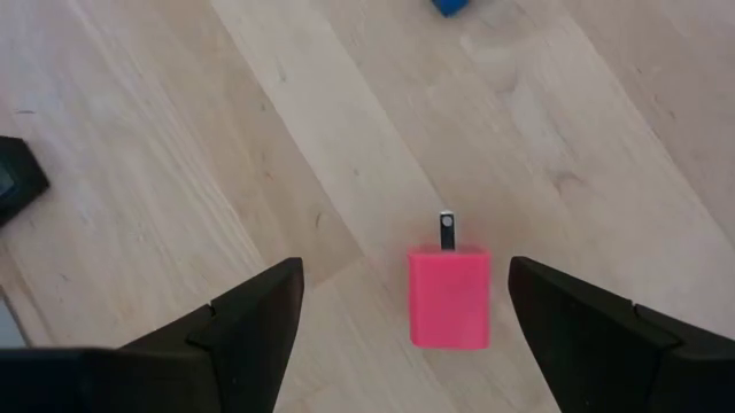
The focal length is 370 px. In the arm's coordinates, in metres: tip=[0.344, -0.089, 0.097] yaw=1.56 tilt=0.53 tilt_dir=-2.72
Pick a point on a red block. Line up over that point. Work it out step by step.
Red block: pixel (449, 299)
Going straight down, the gripper lands at: (419, 265)
Offset right in the image ≈ 0.011 m
Offset up in the image ≈ -0.013 m
Image right, in the arm's axes = (cos(yaw), sin(yaw)) = (cos(1.56), sin(1.56)) = (0.011, 1.000)
Image up, in the arm's axes = (-sin(yaw), cos(yaw)) = (-1.000, 0.011)
Move = offset right * image right + offset up * image up = 0.011 * (0.011, 1.000) + (-0.013) * (-1.000, 0.011) = (0.013, 0.011) m
Goal = tip + move = (0.344, -0.089) + (0.013, 0.011) = (0.357, -0.078) m
Distance to move = sqrt(0.013^2 + 0.011^2) = 0.017 m
Lined up before moving (within 0.02 m)? 0.017 < 0.02, so yes
